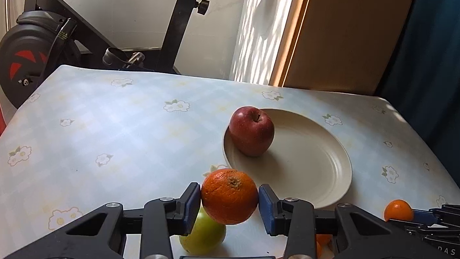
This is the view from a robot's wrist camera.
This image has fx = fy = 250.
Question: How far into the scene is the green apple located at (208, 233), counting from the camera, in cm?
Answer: ~21.1 cm.

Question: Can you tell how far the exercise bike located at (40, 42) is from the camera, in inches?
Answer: ~25.8 in.

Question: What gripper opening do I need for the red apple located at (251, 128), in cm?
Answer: ~6.3 cm.

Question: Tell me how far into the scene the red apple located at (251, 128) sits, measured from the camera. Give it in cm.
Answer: ~31.2 cm.

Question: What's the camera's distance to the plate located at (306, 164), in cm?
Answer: ~35.0 cm.

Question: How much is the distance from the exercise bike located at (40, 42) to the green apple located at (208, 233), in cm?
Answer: ~90.4 cm.

